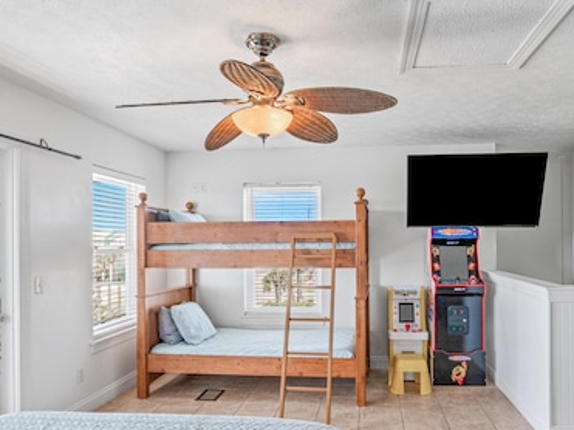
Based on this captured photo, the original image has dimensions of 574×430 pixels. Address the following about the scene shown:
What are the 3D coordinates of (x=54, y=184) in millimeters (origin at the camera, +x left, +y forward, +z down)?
(1688, 3394, -212)

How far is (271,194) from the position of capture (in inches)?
187

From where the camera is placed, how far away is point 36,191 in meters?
3.23

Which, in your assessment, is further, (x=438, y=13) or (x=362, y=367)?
(x=362, y=367)

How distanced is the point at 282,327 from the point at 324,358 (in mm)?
1181

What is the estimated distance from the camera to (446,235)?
3871mm

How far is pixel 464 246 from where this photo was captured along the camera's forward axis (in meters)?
3.84

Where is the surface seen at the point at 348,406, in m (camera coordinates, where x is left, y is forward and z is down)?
(-0.56, 3.32, 1.67)

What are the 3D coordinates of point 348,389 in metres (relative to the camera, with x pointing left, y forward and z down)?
(-0.62, 3.73, 1.70)

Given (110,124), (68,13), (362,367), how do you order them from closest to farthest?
(68,13) → (362,367) → (110,124)

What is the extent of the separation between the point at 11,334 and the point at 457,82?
3.47 m

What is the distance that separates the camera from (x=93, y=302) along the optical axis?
3.81 m

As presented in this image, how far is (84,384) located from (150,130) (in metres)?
2.29

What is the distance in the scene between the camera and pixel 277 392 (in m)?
3.76

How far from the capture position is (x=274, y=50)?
229 cm

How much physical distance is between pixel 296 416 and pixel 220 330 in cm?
164

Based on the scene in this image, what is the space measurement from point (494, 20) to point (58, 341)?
3.63 metres

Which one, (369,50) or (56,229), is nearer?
(369,50)

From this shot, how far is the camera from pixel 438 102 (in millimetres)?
2956

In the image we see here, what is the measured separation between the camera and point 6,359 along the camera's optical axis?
120 inches

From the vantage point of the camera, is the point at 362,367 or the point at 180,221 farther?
the point at 180,221

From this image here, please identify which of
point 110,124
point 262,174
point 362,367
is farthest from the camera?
point 262,174

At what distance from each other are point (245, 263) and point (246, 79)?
2.09 meters
